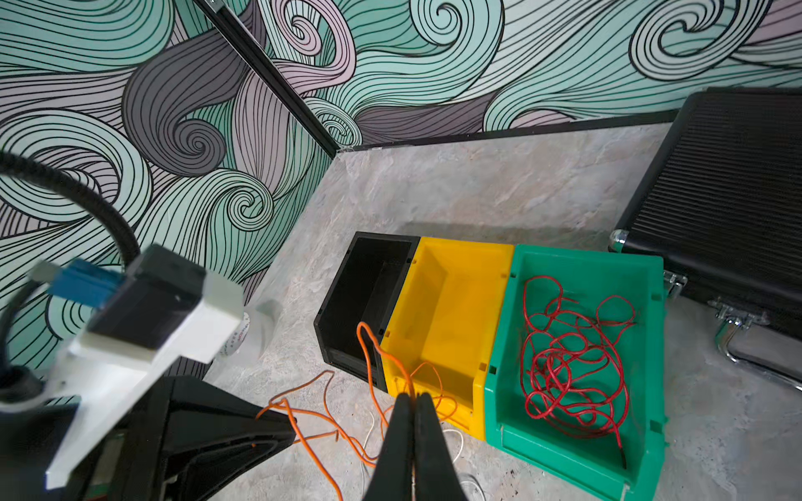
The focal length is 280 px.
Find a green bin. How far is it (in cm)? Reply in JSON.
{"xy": [594, 275], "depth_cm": 27.3}
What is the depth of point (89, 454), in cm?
12.1
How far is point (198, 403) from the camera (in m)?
0.160
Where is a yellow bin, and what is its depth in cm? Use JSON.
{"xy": [444, 320], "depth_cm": 38.1}
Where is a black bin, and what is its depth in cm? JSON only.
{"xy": [371, 274], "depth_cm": 46.3}
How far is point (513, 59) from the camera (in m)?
0.436
